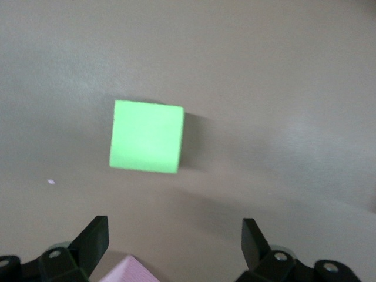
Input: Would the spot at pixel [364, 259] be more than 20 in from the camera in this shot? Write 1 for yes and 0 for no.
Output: 0
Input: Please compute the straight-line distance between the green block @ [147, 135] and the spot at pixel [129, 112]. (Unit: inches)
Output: About 1.0 in.
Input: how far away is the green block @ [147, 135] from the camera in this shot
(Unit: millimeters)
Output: About 198 mm.
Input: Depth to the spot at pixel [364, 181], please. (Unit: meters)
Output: Close to 0.266 m.
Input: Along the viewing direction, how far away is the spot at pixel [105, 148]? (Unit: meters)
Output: About 0.261 m.
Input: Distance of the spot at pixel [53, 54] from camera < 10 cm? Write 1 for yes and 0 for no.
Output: 0
